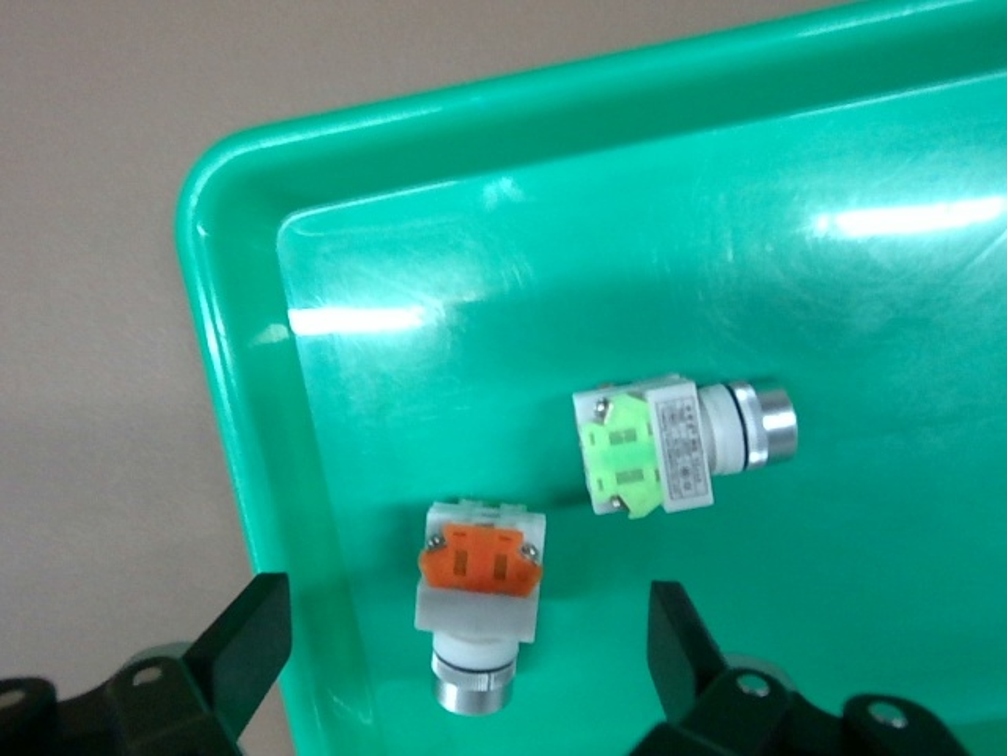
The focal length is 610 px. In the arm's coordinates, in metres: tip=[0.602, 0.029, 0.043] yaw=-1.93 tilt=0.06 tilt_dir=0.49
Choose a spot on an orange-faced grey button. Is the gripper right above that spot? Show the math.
Orange-faced grey button: at (475, 591)
Spot straight below the gripper: (476, 590)
Error right in the picture ~ 0.000 m
Error up in the picture ~ 0.000 m
Picture right, in the arm's axes = (cos(yaw), sin(yaw)) = (cos(-1.93), sin(-1.93)) = (-0.352, -0.936)
Picture up, in the arm's axes = (-sin(yaw), cos(yaw)) = (0.936, -0.352)
Move = error right * picture right + error up * picture up = 0.000 * (-0.352, -0.936) + 0.000 * (0.936, -0.352) = (0.000, 0.000) m
Goal = tip + move = (0.602, 0.029) + (0.000, 0.000) = (0.602, 0.029) m
Distance to move = sqrt(0.000**2 + 0.000**2) = 0.000 m
Lined up (within 0.02 m)? 0.000 < 0.02, so yes
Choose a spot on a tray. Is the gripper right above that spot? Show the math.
Tray: at (677, 591)
Spot straight below the gripper: (476, 590)
Error right in the picture ~ 0.051 m
Error up in the picture ~ 0.014 m
Picture right, in the arm's axes = (cos(yaw), sin(yaw)) = (cos(-1.93), sin(-1.93)) = (-0.352, -0.936)
Picture up, in the arm's axes = (-sin(yaw), cos(yaw)) = (0.936, -0.352)
Move = error right * picture right + error up * picture up = 0.051 * (-0.352, -0.936) + 0.014 * (0.936, -0.352) = (-0.005, -0.053) m
Goal = tip + move = (0.602, 0.029) + (-0.005, -0.053) = (0.597, -0.024) m
Distance to move = sqrt((-0.005)**2 + (-0.053)**2) = 0.053 m
Lined up (within 0.02 m)? 0.053 >= 0.02, so no
